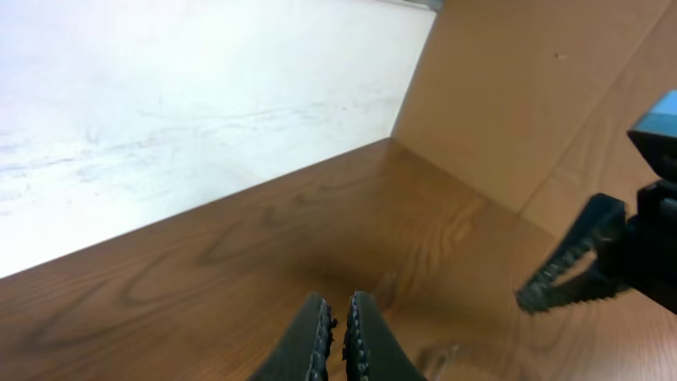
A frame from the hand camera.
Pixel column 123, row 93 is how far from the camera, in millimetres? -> Around 388 millimetres
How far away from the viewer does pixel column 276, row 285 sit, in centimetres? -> Around 49.5 centimetres
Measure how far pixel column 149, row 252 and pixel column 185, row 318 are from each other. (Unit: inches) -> Around 4.8 inches
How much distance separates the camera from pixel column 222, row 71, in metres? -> Around 0.474 metres
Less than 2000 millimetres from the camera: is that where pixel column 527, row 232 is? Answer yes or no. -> Yes
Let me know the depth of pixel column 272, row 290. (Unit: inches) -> Around 19.1 inches
